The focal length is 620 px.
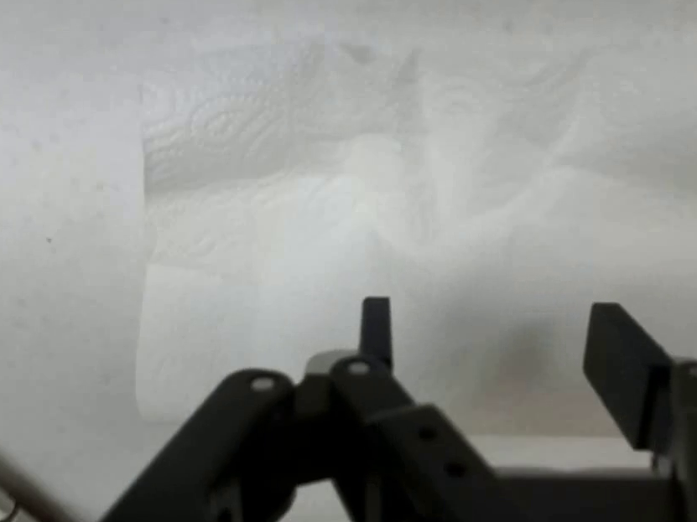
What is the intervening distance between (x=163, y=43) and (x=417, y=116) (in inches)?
3.60

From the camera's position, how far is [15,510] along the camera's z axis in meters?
0.346

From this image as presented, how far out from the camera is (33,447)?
32.9cm

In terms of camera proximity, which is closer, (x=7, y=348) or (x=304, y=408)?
(x=304, y=408)

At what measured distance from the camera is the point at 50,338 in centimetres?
29.0

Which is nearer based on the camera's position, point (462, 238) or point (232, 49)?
point (232, 49)

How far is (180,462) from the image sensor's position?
9.6cm

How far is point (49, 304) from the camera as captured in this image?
0.917 ft

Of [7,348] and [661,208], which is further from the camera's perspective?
[7,348]

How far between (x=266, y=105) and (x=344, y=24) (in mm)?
40

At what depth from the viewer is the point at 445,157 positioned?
229 millimetres

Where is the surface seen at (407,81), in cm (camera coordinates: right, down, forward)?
(2.1, -6.3, 21.6)

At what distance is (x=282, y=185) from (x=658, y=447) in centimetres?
16.2

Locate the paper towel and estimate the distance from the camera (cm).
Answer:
(503, 250), 24.5 cm

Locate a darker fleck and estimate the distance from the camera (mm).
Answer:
(53, 249), 264 mm

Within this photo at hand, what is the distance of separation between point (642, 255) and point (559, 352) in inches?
2.10

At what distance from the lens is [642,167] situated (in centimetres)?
22.4

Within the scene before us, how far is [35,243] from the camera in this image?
264 mm

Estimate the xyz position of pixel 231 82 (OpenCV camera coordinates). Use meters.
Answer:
(-0.041, -0.063, 0.222)
